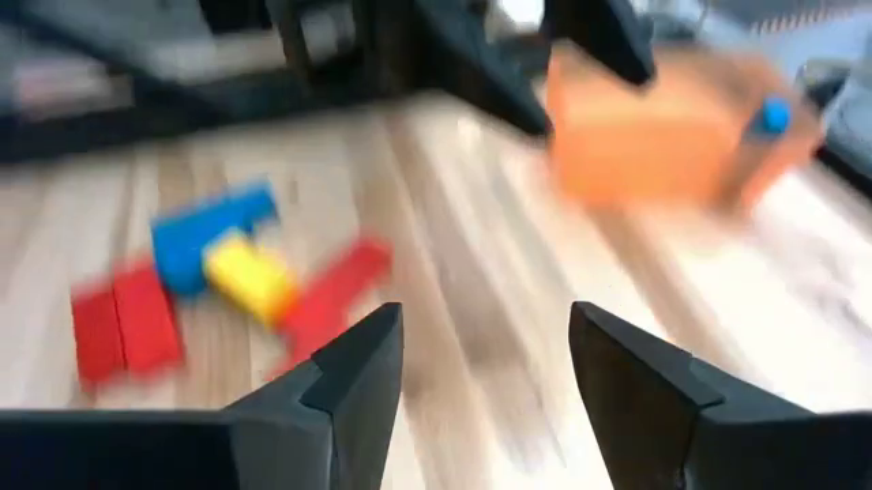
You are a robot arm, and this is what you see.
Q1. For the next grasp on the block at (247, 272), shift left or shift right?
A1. Left

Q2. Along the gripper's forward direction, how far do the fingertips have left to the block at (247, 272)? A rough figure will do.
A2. 16cm

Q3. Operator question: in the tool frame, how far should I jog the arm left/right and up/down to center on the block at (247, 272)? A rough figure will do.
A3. 14cm to the left, 6cm down

